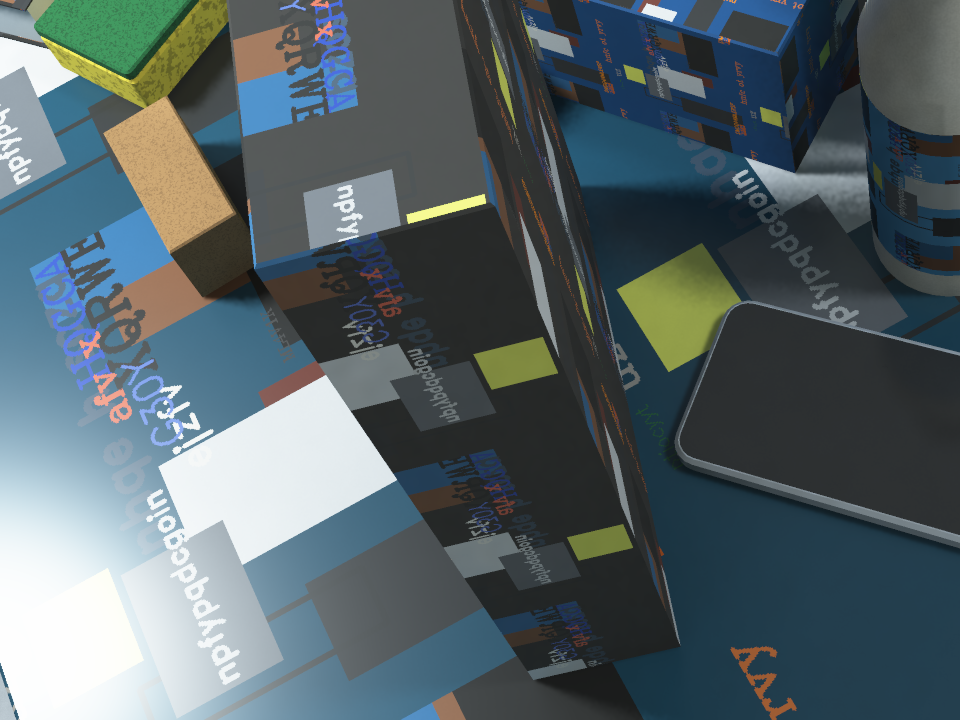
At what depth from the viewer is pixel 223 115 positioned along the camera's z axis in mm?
758

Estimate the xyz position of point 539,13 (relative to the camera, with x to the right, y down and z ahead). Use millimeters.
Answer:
(22, -130, 671)

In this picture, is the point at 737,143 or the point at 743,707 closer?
the point at 743,707

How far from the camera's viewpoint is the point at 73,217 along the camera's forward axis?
751mm

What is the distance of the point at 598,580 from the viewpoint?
0.541 metres

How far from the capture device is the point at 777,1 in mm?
624

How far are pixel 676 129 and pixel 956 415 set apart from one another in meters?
0.163

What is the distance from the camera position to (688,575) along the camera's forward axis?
0.615m

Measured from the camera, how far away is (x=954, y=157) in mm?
562

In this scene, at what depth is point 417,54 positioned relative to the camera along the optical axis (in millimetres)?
383

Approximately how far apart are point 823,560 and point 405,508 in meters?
0.152

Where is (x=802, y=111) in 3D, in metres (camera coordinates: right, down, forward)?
(0.119, -0.092, 0.659)

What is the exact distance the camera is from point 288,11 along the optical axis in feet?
1.303

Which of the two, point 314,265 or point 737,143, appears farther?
point 737,143

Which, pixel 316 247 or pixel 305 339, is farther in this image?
pixel 305 339

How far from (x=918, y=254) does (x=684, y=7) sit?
0.120m

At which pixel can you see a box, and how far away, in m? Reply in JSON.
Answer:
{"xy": [183, 196], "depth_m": 0.696}

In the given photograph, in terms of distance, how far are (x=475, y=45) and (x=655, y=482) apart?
0.864 ft
